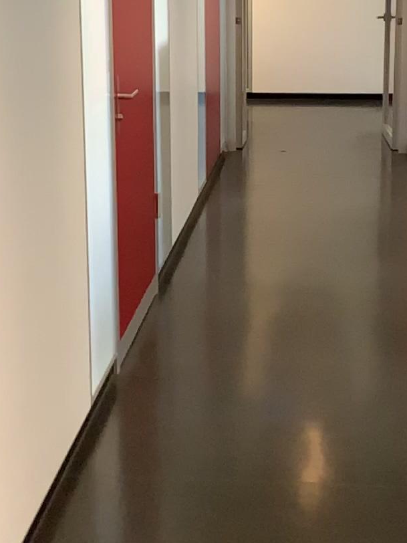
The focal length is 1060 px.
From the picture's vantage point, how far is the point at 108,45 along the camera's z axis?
152 inches

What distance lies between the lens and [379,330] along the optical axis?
4.57 metres

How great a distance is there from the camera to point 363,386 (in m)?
4.02

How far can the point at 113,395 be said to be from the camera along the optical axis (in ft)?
12.8

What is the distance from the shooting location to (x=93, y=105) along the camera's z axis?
3.45m

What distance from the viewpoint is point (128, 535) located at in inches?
119

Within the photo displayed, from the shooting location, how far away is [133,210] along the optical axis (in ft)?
14.4

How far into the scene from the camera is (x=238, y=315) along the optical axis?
4764 millimetres
